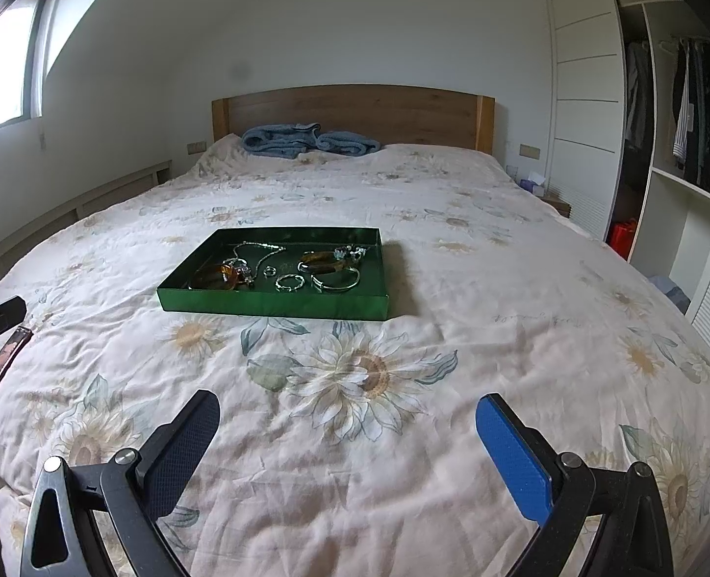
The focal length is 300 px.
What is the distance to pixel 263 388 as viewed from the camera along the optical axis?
0.251 metres

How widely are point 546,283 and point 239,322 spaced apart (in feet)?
1.490

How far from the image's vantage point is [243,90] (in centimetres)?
162.7

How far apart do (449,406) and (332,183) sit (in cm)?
92.0

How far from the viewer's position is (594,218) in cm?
129.5

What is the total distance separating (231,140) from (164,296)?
158.4cm

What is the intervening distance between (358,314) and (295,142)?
141.6 cm

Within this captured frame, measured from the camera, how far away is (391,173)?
1.216m

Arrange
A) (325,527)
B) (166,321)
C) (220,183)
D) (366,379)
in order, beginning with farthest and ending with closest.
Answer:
1. (220,183)
2. (166,321)
3. (366,379)
4. (325,527)

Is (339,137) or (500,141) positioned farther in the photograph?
(500,141)

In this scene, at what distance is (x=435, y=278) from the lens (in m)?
0.421

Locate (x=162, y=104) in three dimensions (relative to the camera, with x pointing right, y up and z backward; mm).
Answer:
(-1405, 1389, -1587)

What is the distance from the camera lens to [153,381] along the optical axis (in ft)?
0.802

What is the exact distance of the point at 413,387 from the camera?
256 mm

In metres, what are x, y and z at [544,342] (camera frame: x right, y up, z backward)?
(0.221, -0.060, -0.299)

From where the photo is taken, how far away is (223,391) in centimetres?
24.3

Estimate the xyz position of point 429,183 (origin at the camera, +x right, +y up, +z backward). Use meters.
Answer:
(0.278, 0.393, -1.055)

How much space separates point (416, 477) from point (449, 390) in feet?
0.296

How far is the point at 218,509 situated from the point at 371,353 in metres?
0.201

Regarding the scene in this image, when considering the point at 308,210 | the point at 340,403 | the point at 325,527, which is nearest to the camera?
the point at 325,527

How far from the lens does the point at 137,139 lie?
1.459 meters

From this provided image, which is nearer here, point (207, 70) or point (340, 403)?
point (340, 403)

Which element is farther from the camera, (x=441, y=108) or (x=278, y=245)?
(x=441, y=108)
